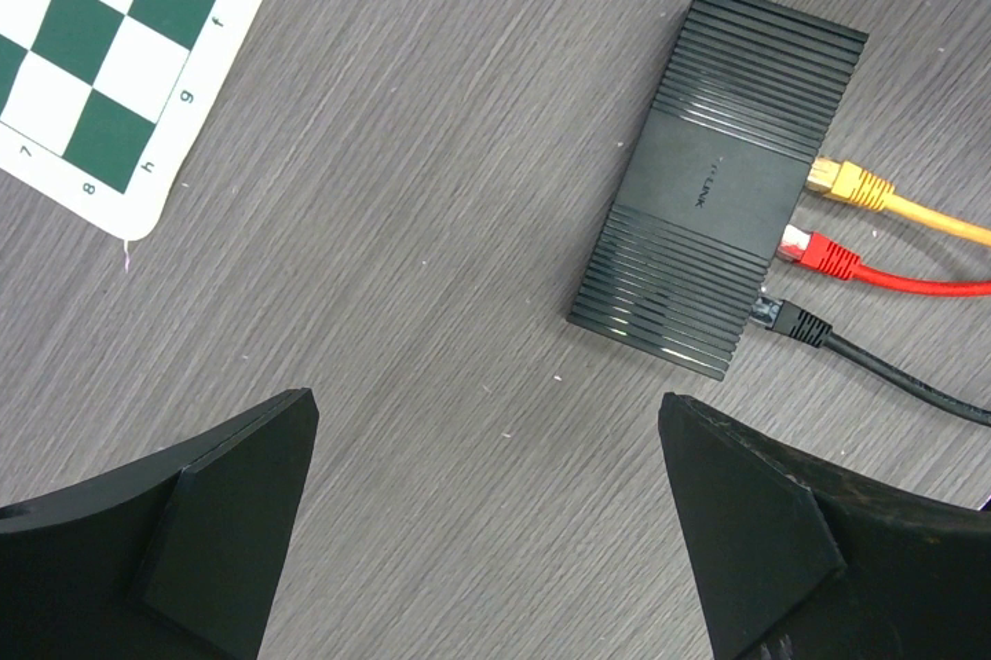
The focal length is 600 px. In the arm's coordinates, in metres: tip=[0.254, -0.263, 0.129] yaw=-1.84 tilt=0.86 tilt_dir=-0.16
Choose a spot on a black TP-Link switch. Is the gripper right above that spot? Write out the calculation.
Black TP-Link switch: pixel (761, 62)
Going straight down, the gripper lands at: (521, 367)
Gap right in the image ~ 0.093 m
Gap up in the image ~ 0.117 m
Image right, in the arm's axes = (cos(yaw), sin(yaw)) = (cos(-1.84), sin(-1.84)) = (-0.266, -0.964)
Image up, in the arm's axes = (-sin(yaw), cos(yaw)) = (0.964, -0.266)
Move = gap right * image right + gap up * image up = 0.093 * (-0.266, -0.964) + 0.117 * (0.964, -0.266) = (0.088, -0.121) m
Goal = tip + move = (0.254, -0.263) + (0.088, -0.121) = (0.342, -0.384) m
Length of the move = sqrt(0.088**2 + (-0.121)**2) = 0.150 m
Lined up (within 0.02 m)? 0.150 >= 0.02, so no
